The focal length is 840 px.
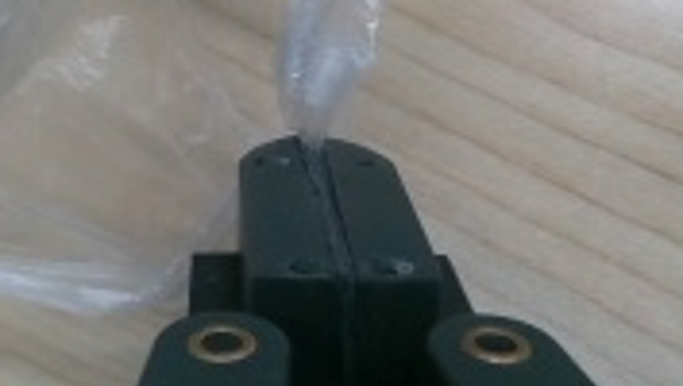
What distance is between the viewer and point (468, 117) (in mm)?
129

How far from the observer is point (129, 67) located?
109 millimetres

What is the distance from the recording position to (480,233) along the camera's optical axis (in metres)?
0.121

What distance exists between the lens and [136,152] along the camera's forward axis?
100mm

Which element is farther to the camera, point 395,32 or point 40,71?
point 395,32

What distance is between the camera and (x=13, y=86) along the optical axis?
0.106 meters

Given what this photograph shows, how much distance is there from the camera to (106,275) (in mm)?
90

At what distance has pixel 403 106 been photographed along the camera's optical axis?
127 mm

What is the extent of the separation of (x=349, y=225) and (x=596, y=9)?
0.251 ft

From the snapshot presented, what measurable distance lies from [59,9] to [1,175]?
3.1 cm

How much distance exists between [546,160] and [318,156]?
4.3cm

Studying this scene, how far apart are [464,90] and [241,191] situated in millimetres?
52

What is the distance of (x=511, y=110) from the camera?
5.16 inches

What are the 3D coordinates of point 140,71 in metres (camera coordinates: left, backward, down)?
(0.027, -0.109, -0.016)

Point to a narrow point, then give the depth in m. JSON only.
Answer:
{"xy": [333, 59], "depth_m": 0.114}

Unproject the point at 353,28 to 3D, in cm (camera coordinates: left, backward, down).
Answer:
(-0.1, -12.1, -2.4)

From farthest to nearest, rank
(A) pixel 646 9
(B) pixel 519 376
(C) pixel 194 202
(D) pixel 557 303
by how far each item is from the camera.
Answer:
(A) pixel 646 9
(D) pixel 557 303
(C) pixel 194 202
(B) pixel 519 376

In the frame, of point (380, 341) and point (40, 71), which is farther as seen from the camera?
point (40, 71)
